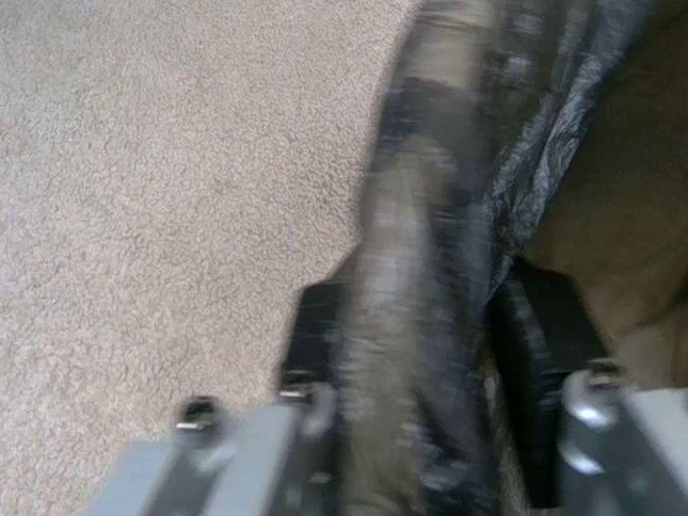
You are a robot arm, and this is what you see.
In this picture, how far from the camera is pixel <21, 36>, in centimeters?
45.6 centimeters
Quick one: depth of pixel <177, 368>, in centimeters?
35.8 centimeters
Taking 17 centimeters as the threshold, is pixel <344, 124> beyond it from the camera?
Yes
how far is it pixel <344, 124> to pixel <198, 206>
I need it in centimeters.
12.1 centimeters
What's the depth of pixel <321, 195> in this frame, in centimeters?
39.7 centimeters
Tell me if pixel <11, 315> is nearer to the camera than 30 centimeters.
No
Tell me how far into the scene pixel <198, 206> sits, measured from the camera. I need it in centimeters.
39.8 centimeters
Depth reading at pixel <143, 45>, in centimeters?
44.9 centimeters
